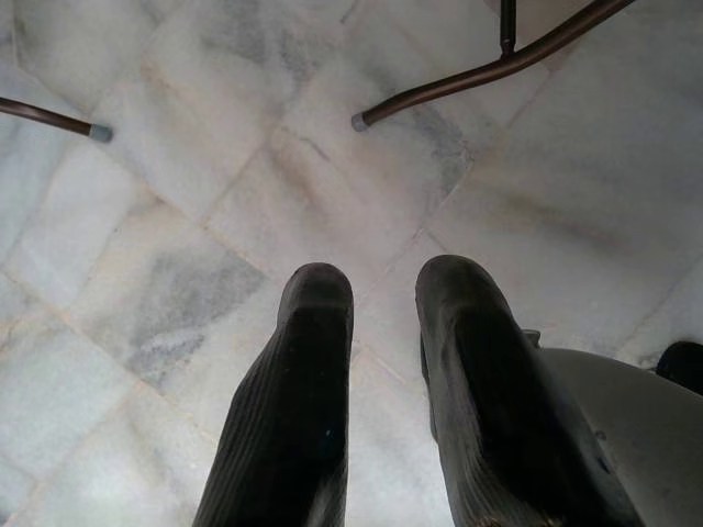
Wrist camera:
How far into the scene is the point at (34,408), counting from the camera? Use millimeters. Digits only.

711

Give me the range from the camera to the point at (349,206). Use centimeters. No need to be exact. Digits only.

67

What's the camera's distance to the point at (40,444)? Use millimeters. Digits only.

706

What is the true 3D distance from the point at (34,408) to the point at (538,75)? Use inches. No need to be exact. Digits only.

37

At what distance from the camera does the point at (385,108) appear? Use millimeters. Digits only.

638

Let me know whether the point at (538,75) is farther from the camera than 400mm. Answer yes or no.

yes

